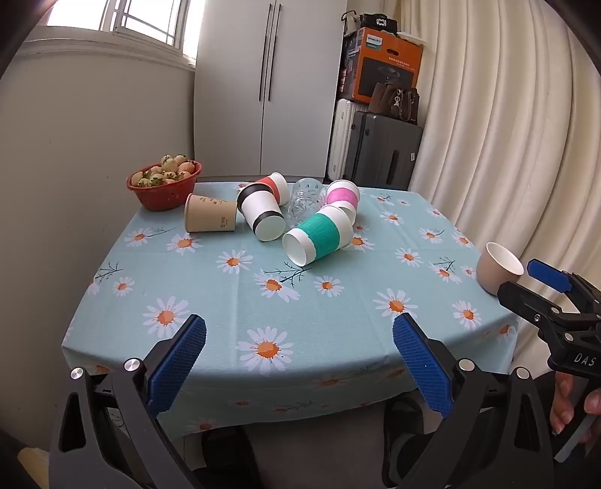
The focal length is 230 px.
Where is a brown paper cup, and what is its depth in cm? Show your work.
Location: (205, 213)
Edges: (208, 231), (211, 197)
Size in pixels = sqrt((211 - 208)**2 + (231 - 197)**2) = 34 px
Actual size ~ 5.7 cm
Depth = focal length * actual size / size in pixels = 230 * 5.7 / 34 = 38.6 cm
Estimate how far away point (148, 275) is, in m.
0.295
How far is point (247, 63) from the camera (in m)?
1.151
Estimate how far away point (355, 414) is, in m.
0.514
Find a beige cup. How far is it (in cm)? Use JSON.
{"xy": [497, 265], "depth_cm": 29.5}
